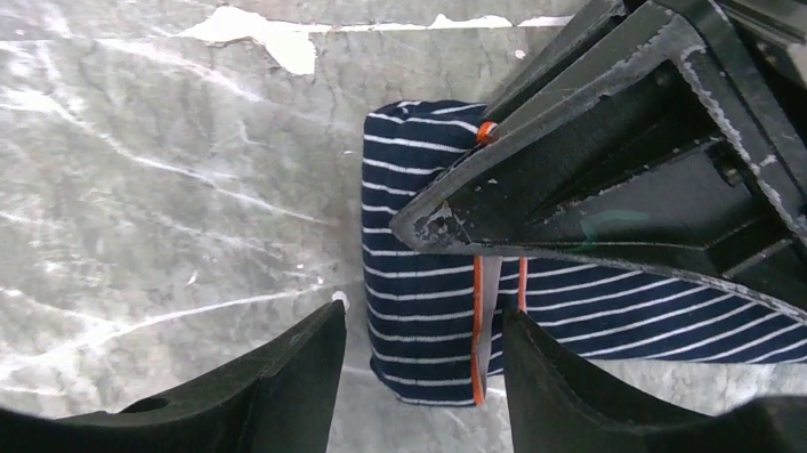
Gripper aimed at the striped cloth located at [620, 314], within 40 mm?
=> no
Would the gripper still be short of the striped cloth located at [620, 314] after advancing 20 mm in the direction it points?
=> no
